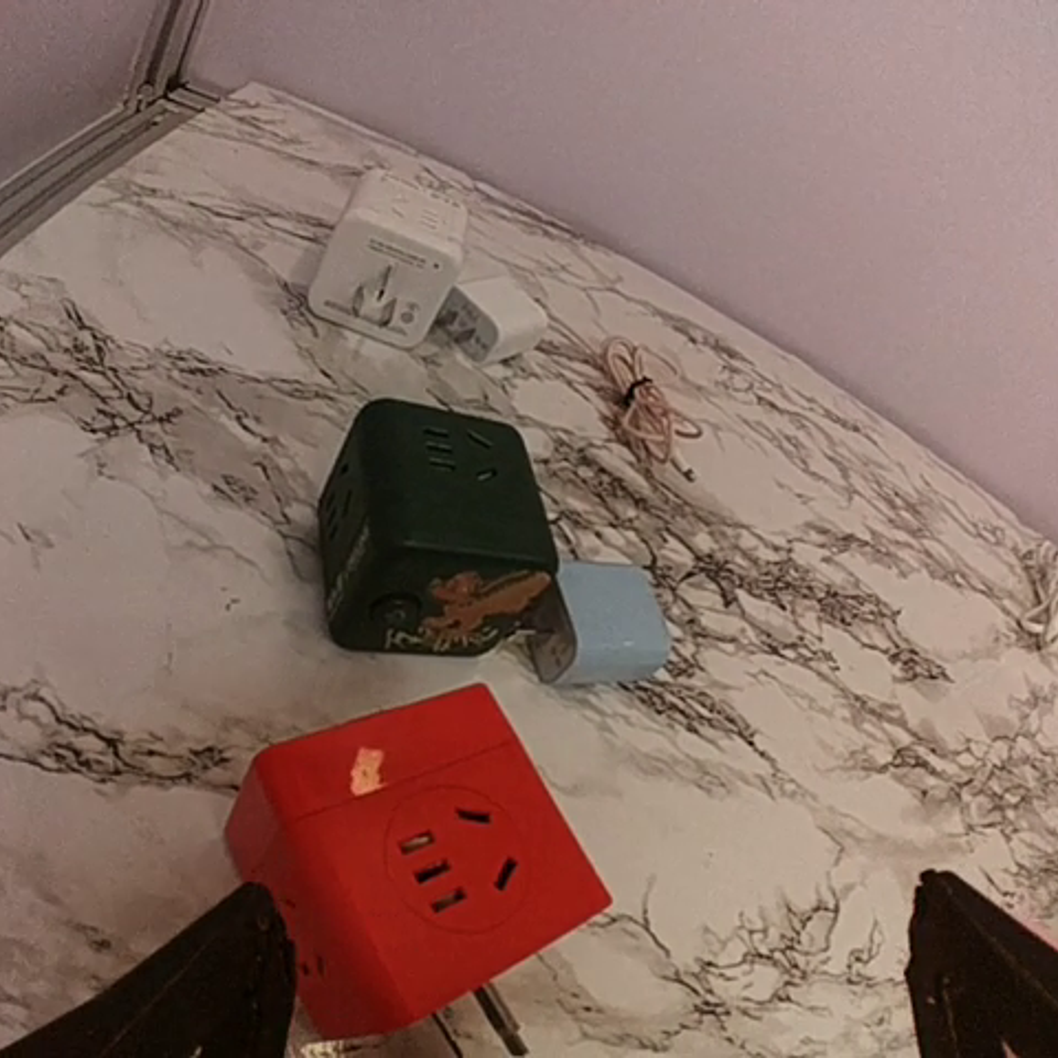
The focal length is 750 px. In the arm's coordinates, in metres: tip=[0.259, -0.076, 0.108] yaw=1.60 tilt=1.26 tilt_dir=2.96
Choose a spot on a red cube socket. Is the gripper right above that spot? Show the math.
Red cube socket: at (417, 858)
Going straight down, the gripper lands at: (466, 978)
Offset right in the image ≈ -0.012 m
Offset up in the image ≈ 0.022 m
Image right, in the arm's axes = (cos(yaw), sin(yaw)) = (cos(1.60), sin(1.60)) = (-0.029, 1.000)
Image up, in the arm's axes = (-sin(yaw), cos(yaw)) = (-1.000, -0.029)
Move = offset right × image right + offset up × image up = -0.012 × (-0.029, 1.000) + 0.022 × (-1.000, -0.029) = (-0.022, -0.013) m
Target = tip + move = (0.259, -0.076) + (-0.022, -0.013) = (0.237, -0.089) m
Distance to move = √((-0.022)² + (-0.013)²) = 0.026 m
Lined up (within 0.02 m)? 0.026 ≥ 0.02, so no
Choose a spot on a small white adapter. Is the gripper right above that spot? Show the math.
Small white adapter: at (393, 254)
Going straight down, the gripper lands at: (466, 978)
Offset right in the image ≈ -0.060 m
Offset up in the image ≈ 0.261 m
Image right, in the arm's axes = (cos(yaw), sin(yaw)) = (cos(1.60), sin(1.60)) = (-0.029, 1.000)
Image up, in the arm's axes = (-sin(yaw), cos(yaw)) = (-1.000, -0.029)
Move = offset right × image right + offset up × image up = -0.060 × (-0.029, 1.000) + 0.261 × (-1.000, -0.029) = (-0.259, -0.068) m
Target = tip + move = (0.259, -0.076) + (-0.259, -0.068) = (0.000, -0.144) m
Distance to move = √((-0.259)² + (-0.068)²) = 0.268 m
Lined up (within 0.02 m)? 0.268 ≥ 0.02, so no
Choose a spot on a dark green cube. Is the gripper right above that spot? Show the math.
Dark green cube: at (433, 523)
Going straight down, the gripper lands at: (466, 978)
Offset right in the image ≈ -0.020 m
Offset up in the image ≈ 0.113 m
Image right, in the arm's axes = (cos(yaw), sin(yaw)) = (cos(1.60), sin(1.60)) = (-0.029, 1.000)
Image up, in the arm's axes = (-sin(yaw), cos(yaw)) = (-1.000, -0.029)
Move = offset right × image right + offset up × image up = -0.020 × (-0.029, 1.000) + 0.113 × (-1.000, -0.029) = (-0.112, -0.023) m
Target = tip + move = (0.259, -0.076) + (-0.112, -0.023) = (0.147, -0.099) m
Distance to move = √((-0.112)² + (-0.023)²) = 0.114 m
Lined up (within 0.02 m)? 0.114 ≥ 0.02, so no
